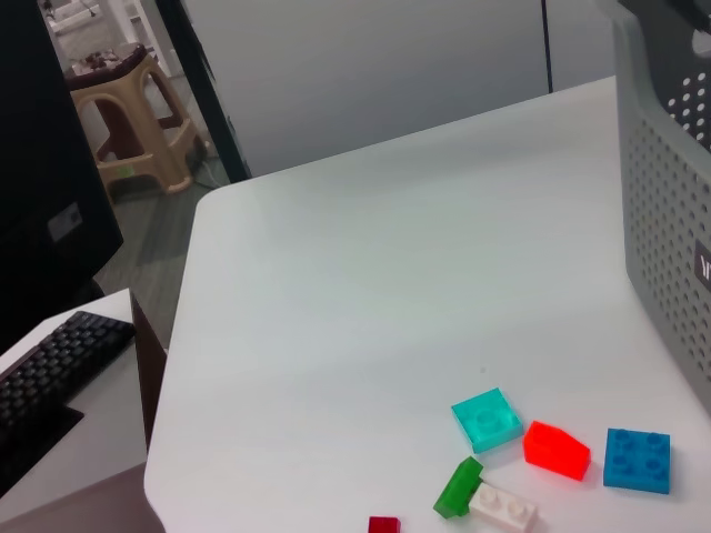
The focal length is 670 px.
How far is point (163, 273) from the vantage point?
1977 millimetres

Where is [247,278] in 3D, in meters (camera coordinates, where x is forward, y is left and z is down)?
(0.591, 0.101, 0.007)

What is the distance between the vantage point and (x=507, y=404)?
0.40 meters

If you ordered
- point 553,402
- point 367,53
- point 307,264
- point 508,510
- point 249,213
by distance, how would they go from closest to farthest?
point 508,510 → point 553,402 → point 307,264 → point 249,213 → point 367,53

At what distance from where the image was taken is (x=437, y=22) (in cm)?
76.9

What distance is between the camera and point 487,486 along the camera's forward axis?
36.2 cm

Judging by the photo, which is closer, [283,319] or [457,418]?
[457,418]

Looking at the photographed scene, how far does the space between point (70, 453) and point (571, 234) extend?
594mm

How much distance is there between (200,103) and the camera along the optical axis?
1113 millimetres

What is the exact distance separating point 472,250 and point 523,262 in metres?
0.04

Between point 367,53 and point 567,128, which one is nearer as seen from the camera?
point 567,128

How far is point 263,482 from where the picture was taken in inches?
16.25

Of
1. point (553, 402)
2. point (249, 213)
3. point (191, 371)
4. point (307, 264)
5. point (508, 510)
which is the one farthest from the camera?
point (249, 213)

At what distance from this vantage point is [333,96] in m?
0.80

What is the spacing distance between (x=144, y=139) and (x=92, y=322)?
1.51 metres

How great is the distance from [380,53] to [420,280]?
0.36 m

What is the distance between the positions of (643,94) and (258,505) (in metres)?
0.31

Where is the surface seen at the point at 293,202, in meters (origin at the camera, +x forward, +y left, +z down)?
(0.676, 0.069, -0.068)

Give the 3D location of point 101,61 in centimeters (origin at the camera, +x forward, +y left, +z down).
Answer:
(225.0, 86.2, -69.3)

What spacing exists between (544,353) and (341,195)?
29.4cm

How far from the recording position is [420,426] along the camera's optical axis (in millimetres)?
416

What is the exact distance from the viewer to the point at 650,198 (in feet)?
1.19

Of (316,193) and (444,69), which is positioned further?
(444,69)
